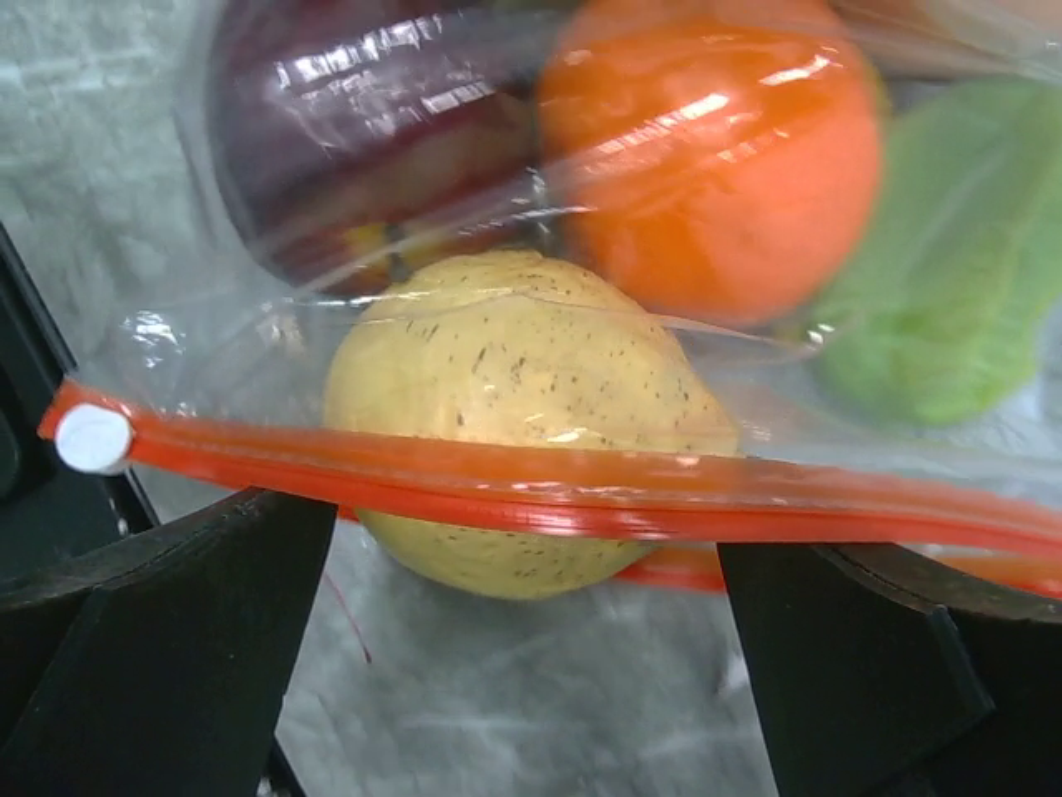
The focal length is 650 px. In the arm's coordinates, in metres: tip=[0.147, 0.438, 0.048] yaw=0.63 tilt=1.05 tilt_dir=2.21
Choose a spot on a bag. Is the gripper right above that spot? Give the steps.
Bag: pixel (603, 364)
Going straight down, the gripper lands at: (520, 476)
Error right in the image ≈ 0.017 m
Error up in the image ≈ 0.018 m
Image right, in the arm's axes = (cos(yaw), sin(yaw)) = (cos(0.63), sin(0.63)) = (0.808, 0.589)
Image up, in the arm's axes = (-sin(yaw), cos(yaw)) = (-0.589, 0.808)
Move = error right × image right + error up × image up = 0.017 × (0.808, 0.589) + 0.018 × (-0.589, 0.808) = (0.003, 0.025) m
Goal = tip + move = (0.147, 0.438) + (0.003, 0.025) = (0.150, 0.463) m
Distance to move = √(0.003² + 0.025²) = 0.025 m
Lined up (within 0.02 m)? 0.025 ≥ 0.02, so no
